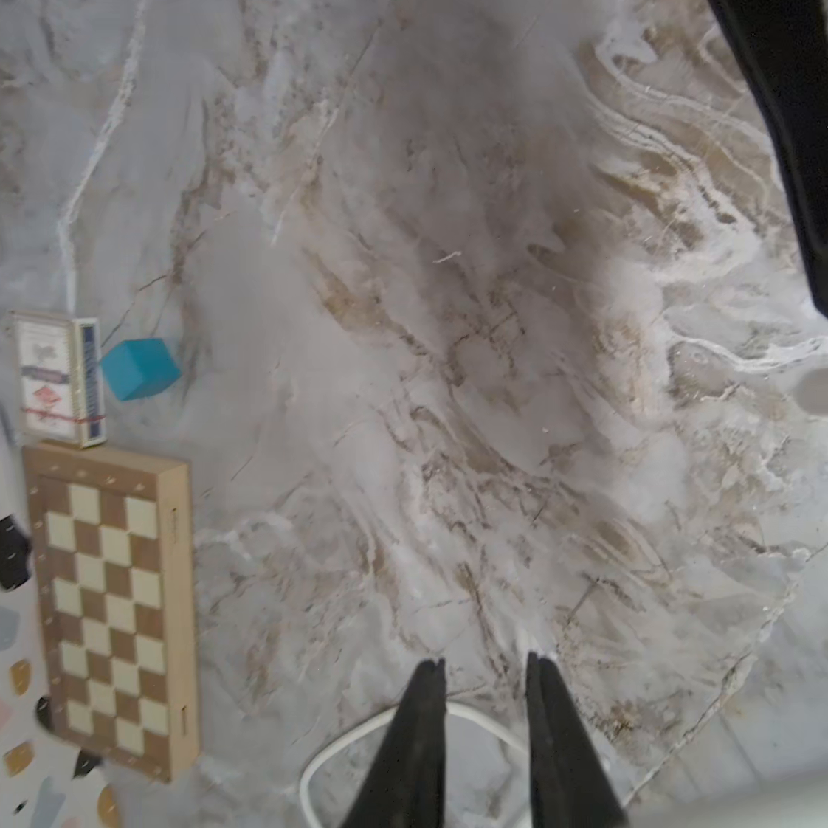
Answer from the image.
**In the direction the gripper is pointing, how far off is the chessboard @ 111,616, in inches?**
7.8 in

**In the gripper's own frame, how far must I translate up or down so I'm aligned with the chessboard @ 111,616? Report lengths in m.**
Down 0.208 m

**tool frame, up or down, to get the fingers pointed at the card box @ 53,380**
Down

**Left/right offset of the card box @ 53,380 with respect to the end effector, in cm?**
Left 31.2 cm

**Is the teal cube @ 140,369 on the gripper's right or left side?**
Left

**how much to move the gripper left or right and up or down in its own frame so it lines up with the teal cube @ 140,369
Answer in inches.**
Left 9.0 in and down 1.6 in

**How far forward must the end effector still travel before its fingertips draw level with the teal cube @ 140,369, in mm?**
238 mm

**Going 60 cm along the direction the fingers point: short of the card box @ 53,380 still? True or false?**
False

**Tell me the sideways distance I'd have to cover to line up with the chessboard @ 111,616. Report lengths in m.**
Left 0.278 m

